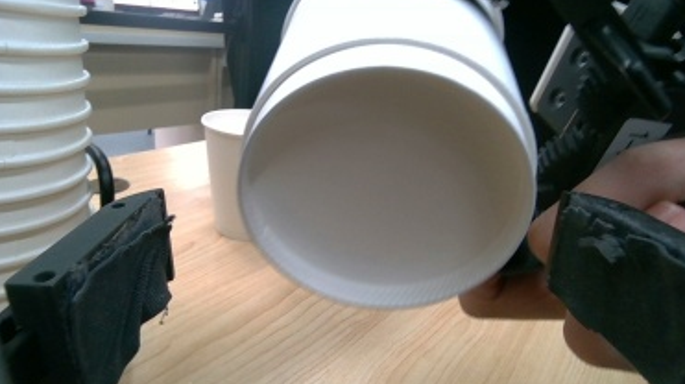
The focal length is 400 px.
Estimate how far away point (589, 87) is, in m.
0.11
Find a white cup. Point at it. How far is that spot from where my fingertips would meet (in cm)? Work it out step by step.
Where the fingertips would meet: at (351, 226), depth: about 11.4 cm
White cup: at (224, 117), depth: about 38.8 cm
Ahead = object depth - fingertip depth = 38.8 - 11.4 = 27.4 cm
Right of the fingertips: about -10.0 cm
Down from the fingertips: about -8.7 cm
Straight-line distance = sqrt(ahead^2 + right^2 + down^2) = sqrt(27.4^2 + (-10.0)^2 + (-8.7)^2) = 30.4 cm
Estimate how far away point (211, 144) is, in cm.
35.4
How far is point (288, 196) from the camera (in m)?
0.07
